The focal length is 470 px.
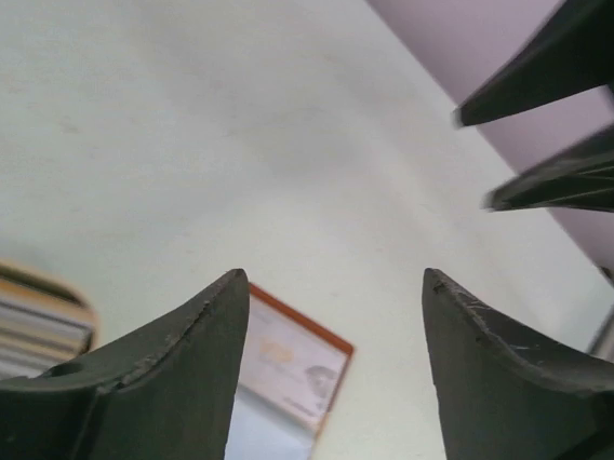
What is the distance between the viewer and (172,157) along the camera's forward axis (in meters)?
0.409

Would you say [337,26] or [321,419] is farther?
[337,26]

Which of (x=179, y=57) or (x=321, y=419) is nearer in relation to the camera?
(x=321, y=419)

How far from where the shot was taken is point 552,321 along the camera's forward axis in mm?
506

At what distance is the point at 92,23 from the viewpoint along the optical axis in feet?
1.483

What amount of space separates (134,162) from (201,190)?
58 millimetres

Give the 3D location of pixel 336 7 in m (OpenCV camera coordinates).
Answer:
(0.044, -0.324, 0.667)

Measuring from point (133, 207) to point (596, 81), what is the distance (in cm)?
32.0

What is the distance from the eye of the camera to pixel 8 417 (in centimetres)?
4.8

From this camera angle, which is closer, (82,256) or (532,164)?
(82,256)

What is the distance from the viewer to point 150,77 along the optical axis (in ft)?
1.469

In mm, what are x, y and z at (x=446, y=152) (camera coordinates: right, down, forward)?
(182, -100, 589)

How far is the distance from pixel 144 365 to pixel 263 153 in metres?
0.390

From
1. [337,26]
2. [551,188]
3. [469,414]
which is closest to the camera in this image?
[469,414]

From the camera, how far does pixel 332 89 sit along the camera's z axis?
1.826ft

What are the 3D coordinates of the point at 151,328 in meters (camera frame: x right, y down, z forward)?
(-0.032, 0.020, 0.098)

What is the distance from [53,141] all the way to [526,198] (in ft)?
1.128

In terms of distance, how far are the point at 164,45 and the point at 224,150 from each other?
0.450ft

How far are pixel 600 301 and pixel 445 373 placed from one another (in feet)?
1.862

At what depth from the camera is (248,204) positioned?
415mm

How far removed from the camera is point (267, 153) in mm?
458

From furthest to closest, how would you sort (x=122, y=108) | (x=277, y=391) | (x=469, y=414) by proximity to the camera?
(x=122, y=108), (x=277, y=391), (x=469, y=414)

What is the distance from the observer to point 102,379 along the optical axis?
0.067 m
